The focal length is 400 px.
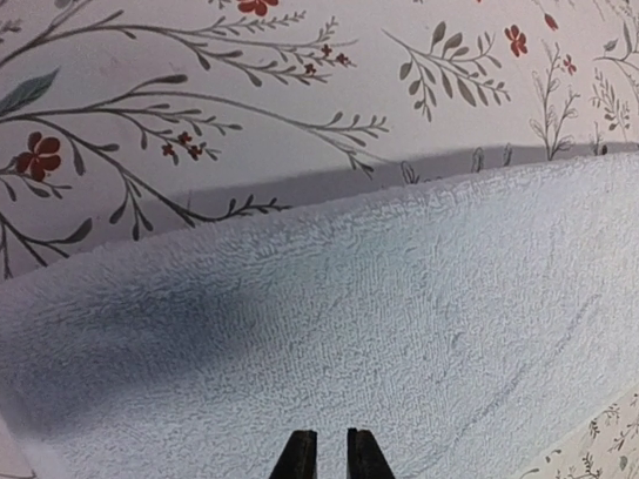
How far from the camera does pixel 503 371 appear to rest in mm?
165

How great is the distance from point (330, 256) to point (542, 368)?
133 millimetres

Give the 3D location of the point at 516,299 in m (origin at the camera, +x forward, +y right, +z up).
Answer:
(0.163, 0.088, -0.027)

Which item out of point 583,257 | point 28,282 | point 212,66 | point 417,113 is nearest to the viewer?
point 28,282

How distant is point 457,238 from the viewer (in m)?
0.146

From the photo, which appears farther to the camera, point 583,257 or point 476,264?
point 583,257

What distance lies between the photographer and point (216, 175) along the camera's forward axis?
0.124m

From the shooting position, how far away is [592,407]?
201 mm

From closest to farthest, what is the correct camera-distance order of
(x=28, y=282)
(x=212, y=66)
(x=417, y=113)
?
(x=28, y=282)
(x=212, y=66)
(x=417, y=113)

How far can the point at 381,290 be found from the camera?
138mm

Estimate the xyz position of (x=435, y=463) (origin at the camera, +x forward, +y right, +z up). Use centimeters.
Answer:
(15.5, 5.1, -10.0)

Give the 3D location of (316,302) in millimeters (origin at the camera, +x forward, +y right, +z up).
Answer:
(130, -1, -21)

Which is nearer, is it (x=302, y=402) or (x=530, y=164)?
(x=302, y=402)

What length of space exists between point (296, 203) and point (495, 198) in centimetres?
8.1

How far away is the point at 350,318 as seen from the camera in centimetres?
13.5

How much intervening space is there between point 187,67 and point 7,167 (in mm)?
68

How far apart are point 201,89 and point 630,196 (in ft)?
0.809

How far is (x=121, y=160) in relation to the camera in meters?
0.113

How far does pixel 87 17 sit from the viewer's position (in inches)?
4.11

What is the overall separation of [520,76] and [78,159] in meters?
0.190

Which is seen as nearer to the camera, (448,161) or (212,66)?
(212,66)

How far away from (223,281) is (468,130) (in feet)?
0.375

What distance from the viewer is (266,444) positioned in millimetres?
129
